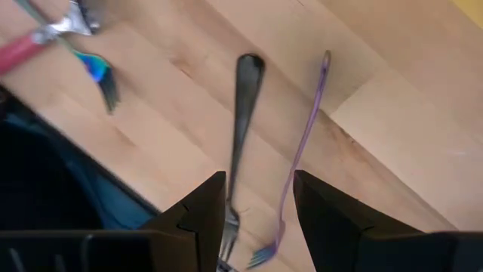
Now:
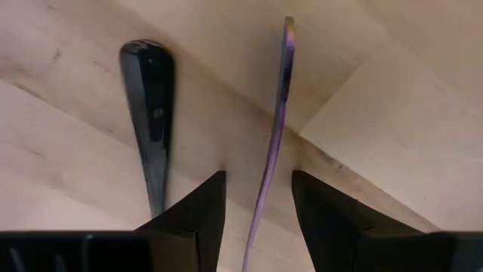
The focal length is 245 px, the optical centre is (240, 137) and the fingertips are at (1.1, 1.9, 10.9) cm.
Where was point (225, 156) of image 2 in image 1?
[282, 123]
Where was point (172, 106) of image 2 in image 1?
[258, 92]
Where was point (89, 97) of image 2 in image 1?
[215, 81]
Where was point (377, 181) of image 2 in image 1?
[377, 156]
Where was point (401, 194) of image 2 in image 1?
[399, 171]
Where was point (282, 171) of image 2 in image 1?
[315, 138]
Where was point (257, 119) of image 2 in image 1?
[304, 104]
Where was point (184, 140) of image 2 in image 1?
[261, 111]
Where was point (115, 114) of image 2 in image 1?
[226, 92]
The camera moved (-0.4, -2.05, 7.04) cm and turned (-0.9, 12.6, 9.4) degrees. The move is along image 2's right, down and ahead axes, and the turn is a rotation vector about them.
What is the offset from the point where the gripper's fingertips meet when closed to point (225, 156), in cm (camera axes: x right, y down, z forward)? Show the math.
In image 1: (282, 123)
Lens distortion: small
Without the rotation = (282, 123) rotated by (0.9, -12.6, -9.4) degrees = (225, 117)
Disparity in y = 117 - 156 = -39 px
Pixels from centre = 117 - 137 = -20 px
Depth = (focal length · move down - pixels from centre · move ahead) / disparity = (245 · (-2.05) - (-20) · 7.04) / (-39) = (-502.25 - (-140.8)) / (-39) = -361.45 / (-39) = 9.3 cm
Right of the camera = (x - centre x) · depth / focal length = (225 - 240) · 9.3 / 245 = -0.6 cm
Down from the camera = (y - centre y) · depth / focal length = (156 - 137) · 9.3 / 245 = 0.7 cm
From the fingertips = (right, down, depth) - fingertips = (-0.6, 0.7, 9.3) - (1.1, 1.9, 10.9) = (-1.7, -1.2, -1.6) cm
Would closing now pinch that exact spot? maybe
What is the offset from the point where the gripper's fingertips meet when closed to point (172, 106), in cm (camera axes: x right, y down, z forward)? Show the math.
In image 1: (258, 92)
Lens distortion: small
Without the rotation = (258, 92) rotated by (0.9, -12.6, -9.4) degrees = (196, 90)
Disparity in x = 196 - 172 = 24 px
Pixels from centre = 196 - 240 = -44 px
Depth = (focal length · move right - pixels from centre · move ahead) / disparity = (245 · (-0.4) - (-44) · 7.04) / 24 = (-98 - (-309.76)) / 24 = 211.76 / 24 = 8.8 cm
Right of the camera = (x - centre x) · depth / focal length = (172 - 240) · 8.8 / 245 = -2.4 cm
Down from the camera = (y - centre y) · depth / focal length = (106 - 137) · 8.8 / 245 = -1.1 cm
From the fingertips = (right, down, depth) - fingertips = (-2.4, -1.1, 8.8) - (1.1, 1.9, 10.9) = (-3.5, -3.0, -2.1) cm
Would closing now pinch that exact spot? no
